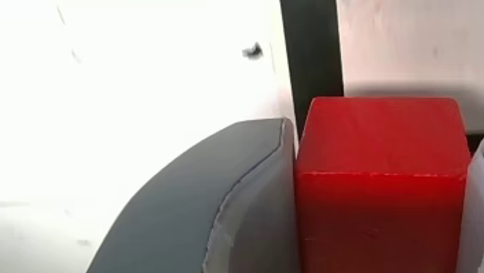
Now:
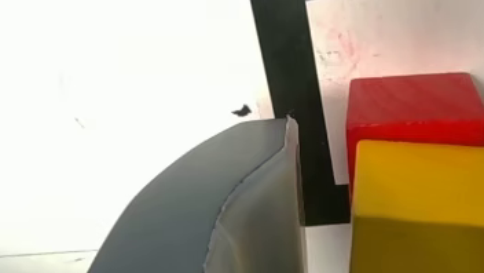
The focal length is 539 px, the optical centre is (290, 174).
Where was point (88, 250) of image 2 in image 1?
[80, 204]
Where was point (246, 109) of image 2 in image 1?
[258, 49]
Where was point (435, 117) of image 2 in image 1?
moved
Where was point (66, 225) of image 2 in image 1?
[56, 174]
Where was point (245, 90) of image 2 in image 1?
[258, 30]
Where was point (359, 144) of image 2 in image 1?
moved
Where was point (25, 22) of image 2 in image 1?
out of view
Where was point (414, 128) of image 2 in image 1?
moved
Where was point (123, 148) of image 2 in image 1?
[122, 89]
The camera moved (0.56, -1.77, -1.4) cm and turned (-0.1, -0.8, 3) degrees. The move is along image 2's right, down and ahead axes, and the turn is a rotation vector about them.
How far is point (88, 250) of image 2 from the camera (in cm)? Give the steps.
Match in image 1: (80, 204)
Lens distortion: small
With the camera's turn undone = (80, 204) rotated by (0.1, 0.8, -3) degrees = (90, 214)
Shift in y = 214 - 250 = -36 px
Pixels from centre = 214 - 174 = 40 px
Depth = (focal length * move down - pixels from centre * move ahead) / shift = (539 * (-1.77) - 40 * (-1.4)) / (-36) = (-954.03 - (-56)) / (-36) = -898.03 / (-36) = 24.9 cm
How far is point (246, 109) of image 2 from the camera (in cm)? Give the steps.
Match in image 1: (258, 49)
Lens distortion: small
With the camera's turn undone = (258, 49) rotated by (0.1, 0.8, -3) degrees = (259, 50)
Shift in y = 50 - 109 = -59 px
Pixels from centre = 50 - 174 = -124 px
Depth = (focal length * move down - pixels from centre * move ahead) / shift = (539 * (-1.77) - (-124) * (-1.4)) / (-59) = (-954.03 - 173.6) / (-59) = -1127.63 / (-59) = 19.1 cm
